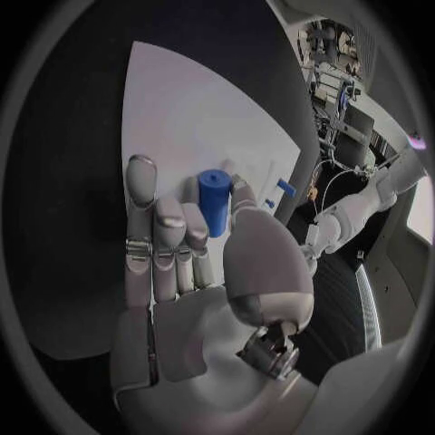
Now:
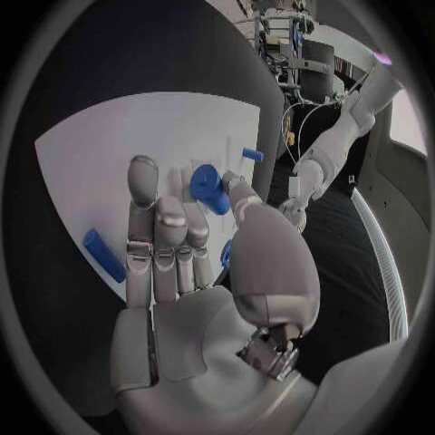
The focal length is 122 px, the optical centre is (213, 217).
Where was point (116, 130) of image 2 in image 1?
[202, 90]
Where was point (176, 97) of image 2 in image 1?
[249, 99]
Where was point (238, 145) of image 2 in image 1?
[276, 172]
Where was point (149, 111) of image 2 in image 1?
[229, 95]
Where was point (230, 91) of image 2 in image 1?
[284, 119]
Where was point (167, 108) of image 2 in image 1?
[241, 102]
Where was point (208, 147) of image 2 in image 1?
[257, 156]
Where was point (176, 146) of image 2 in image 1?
[237, 137]
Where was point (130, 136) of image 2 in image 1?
[210, 102]
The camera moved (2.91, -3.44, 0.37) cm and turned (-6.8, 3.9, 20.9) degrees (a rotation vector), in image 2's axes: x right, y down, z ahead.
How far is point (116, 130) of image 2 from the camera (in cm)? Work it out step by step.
Match in image 1: (202, 90)
Lens distortion: too large to triangulate
Estimated depth ≈ 7.0 cm
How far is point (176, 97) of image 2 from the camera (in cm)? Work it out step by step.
Match in image 1: (249, 99)
Lens distortion: too large to triangulate
Estimated depth ≈ 10.1 cm
